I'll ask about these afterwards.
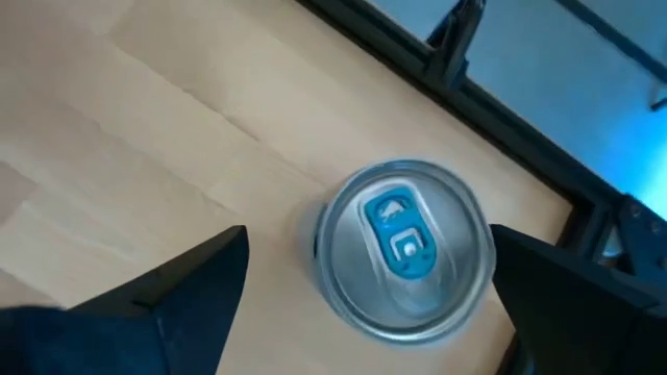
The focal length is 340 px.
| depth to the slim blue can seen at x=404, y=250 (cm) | 10 |
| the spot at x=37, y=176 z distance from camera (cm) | 19 |
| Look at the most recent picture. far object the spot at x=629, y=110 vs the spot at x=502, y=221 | spot at x=629, y=110 |
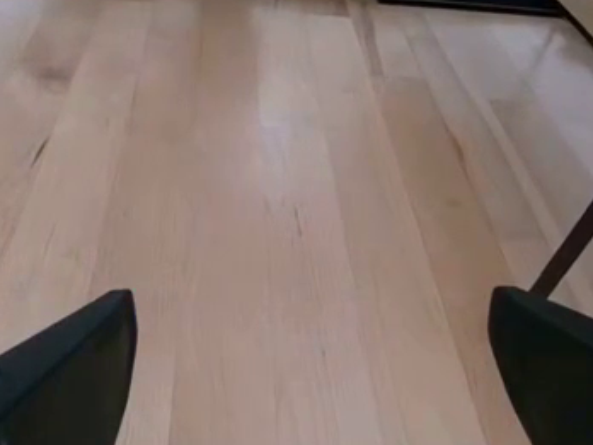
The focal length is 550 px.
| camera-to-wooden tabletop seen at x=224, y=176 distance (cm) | 35 |
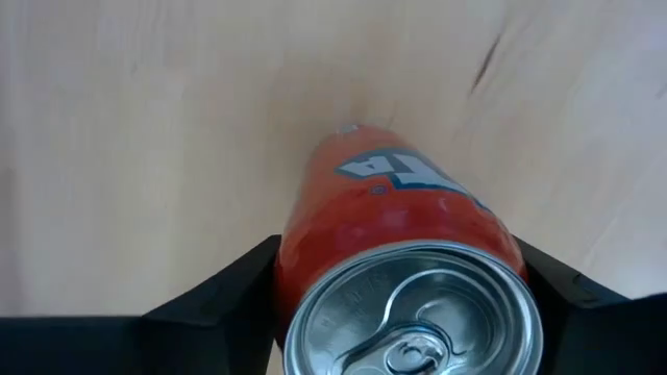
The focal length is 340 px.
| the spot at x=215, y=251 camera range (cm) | 20 |
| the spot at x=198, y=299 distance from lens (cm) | 6 |
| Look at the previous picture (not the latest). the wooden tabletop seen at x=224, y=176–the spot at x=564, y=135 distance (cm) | 27 |
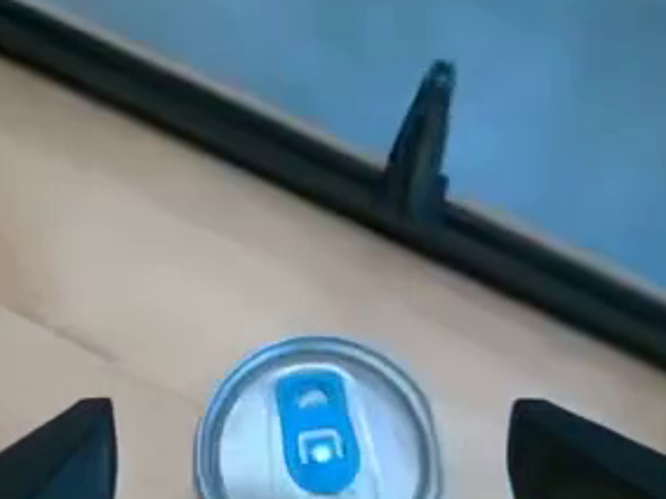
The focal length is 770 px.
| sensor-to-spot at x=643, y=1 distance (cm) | 142 |
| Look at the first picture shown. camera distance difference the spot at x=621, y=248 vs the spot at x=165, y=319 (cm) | 18 |
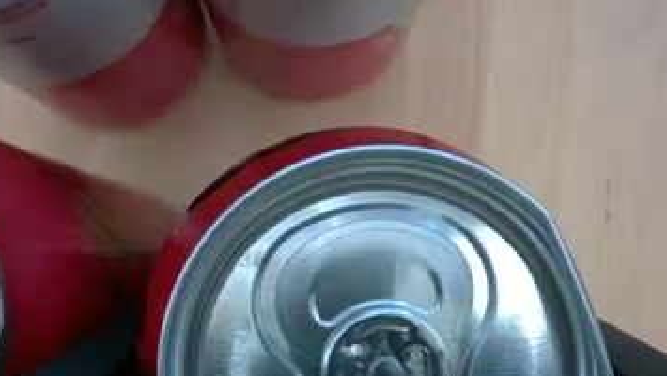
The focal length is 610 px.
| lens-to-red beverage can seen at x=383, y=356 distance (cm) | 7 |
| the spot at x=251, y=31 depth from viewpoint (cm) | 15 |
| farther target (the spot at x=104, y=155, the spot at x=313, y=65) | spot at x=104, y=155 |
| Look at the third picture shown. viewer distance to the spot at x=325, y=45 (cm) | 16 |
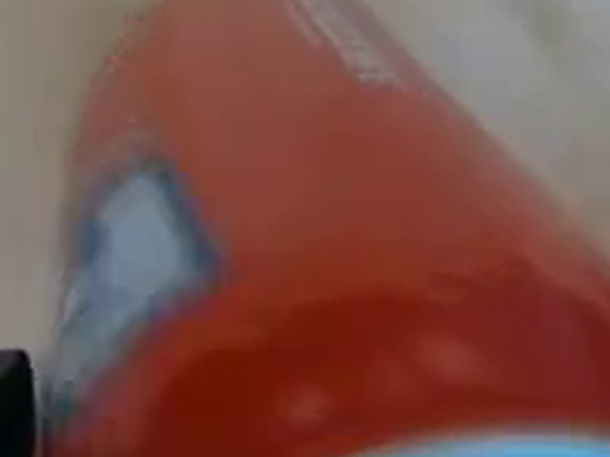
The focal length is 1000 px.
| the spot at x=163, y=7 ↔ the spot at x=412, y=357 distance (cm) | 11 |
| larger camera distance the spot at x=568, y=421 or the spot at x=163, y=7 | spot at x=163, y=7 |
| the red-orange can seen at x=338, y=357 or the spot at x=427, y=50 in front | red-orange can seen at x=338, y=357 |
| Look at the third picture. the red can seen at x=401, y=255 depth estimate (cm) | 7 |
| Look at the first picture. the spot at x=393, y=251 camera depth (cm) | 10 |
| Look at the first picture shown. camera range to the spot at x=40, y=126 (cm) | 20 |
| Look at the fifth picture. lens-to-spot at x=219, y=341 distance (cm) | 7 |
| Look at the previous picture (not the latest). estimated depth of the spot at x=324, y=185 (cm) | 7 |
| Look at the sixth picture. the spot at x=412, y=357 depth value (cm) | 7 |
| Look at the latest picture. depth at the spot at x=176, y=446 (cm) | 7 |
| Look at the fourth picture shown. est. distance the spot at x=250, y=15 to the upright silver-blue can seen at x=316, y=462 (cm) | 119 |
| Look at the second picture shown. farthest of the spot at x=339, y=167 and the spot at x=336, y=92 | spot at x=336, y=92 |
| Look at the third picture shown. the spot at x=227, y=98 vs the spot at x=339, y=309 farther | spot at x=227, y=98 |
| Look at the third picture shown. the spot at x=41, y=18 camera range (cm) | 16 |
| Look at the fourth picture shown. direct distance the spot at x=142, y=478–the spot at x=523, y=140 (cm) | 108 |
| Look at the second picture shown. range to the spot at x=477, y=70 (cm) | 49 |
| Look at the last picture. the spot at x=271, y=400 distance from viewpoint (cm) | 7 |
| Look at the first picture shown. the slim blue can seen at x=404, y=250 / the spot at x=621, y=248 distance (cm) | 24 |
